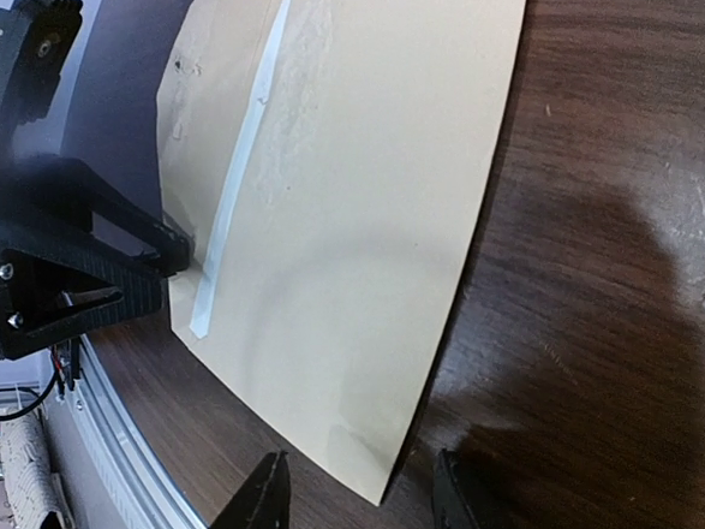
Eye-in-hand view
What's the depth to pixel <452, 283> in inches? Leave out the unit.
3.8
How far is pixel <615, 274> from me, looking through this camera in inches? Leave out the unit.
2.8
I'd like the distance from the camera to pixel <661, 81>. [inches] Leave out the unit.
2.5
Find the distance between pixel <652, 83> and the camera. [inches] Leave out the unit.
2.5
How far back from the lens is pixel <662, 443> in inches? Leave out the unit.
2.5
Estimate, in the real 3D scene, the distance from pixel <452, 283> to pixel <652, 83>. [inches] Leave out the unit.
2.6
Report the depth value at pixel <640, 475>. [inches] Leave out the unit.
2.5
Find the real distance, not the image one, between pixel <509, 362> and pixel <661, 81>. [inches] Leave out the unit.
2.8
